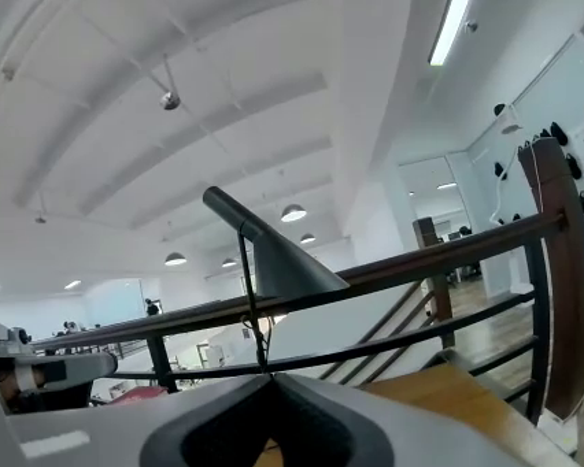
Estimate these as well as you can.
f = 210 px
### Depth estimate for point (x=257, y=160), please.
Approximately 448 cm.

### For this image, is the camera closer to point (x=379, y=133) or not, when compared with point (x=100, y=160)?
yes

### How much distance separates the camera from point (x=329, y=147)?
464 cm.

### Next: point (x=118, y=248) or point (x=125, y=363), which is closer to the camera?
Point (x=125, y=363) sits closer.

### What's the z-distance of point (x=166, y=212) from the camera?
About 484 cm from the camera.

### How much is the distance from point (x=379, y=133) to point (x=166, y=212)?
I get 498 cm.

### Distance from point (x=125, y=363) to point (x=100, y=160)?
It comes to 444 cm.

